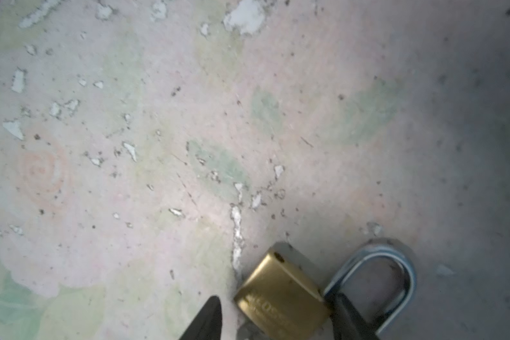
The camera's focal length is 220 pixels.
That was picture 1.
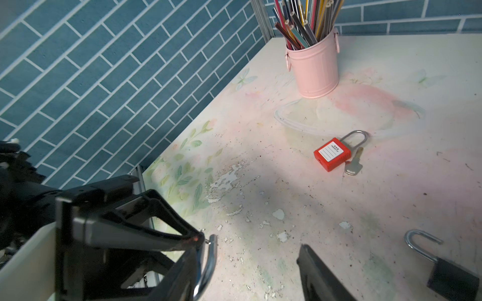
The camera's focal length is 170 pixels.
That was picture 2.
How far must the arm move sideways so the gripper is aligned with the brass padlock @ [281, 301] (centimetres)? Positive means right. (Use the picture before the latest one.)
0.5
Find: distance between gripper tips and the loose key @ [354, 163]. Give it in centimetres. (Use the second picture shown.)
26.7
